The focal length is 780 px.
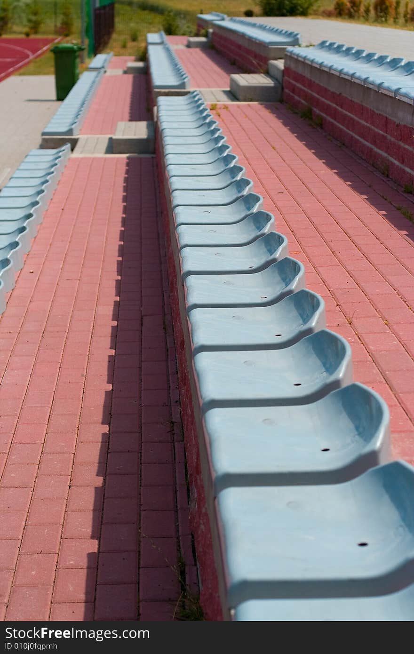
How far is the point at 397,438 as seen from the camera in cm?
283

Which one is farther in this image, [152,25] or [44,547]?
[152,25]

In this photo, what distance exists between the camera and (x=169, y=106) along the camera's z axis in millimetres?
10094

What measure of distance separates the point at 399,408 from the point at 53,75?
963 inches

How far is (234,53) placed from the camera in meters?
18.0

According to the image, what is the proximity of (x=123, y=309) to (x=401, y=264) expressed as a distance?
1.99 metres

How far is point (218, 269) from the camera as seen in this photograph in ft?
13.4

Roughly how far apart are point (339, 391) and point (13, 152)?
11569 mm

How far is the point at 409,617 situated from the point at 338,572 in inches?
7.5

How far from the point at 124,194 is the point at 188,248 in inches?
175

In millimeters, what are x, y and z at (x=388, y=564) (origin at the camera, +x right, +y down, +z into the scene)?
(436, 572, 1867)

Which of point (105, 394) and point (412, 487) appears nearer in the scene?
point (412, 487)

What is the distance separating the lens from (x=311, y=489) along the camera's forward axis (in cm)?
221

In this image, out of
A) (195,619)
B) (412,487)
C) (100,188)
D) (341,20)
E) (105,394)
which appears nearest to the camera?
(412,487)

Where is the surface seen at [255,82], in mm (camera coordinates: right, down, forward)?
(719, -3618, 11477)

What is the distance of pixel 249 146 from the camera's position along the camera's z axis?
27.0 ft

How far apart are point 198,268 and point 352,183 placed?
2999 mm

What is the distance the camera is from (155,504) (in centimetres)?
343

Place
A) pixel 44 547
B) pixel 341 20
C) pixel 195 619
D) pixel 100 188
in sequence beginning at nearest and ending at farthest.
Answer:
pixel 195 619, pixel 44 547, pixel 100 188, pixel 341 20

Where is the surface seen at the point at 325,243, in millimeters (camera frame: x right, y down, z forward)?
(787, -554, 5148)

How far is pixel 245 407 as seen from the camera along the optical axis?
2.66 metres

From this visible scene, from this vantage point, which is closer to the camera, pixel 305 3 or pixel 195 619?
pixel 195 619

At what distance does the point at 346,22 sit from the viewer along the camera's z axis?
2178cm
